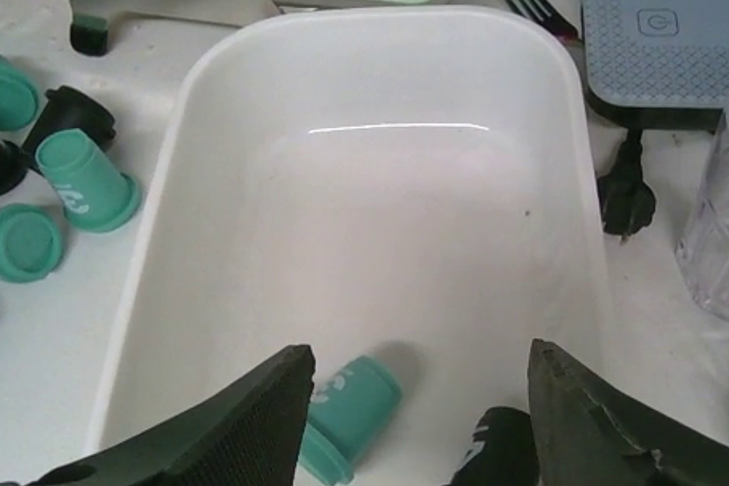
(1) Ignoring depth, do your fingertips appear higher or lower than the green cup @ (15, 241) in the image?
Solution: lower
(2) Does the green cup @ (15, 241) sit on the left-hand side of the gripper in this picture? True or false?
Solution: true
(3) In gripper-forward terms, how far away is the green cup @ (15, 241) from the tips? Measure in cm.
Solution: 11.0 cm
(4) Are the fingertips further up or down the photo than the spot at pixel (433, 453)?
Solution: up
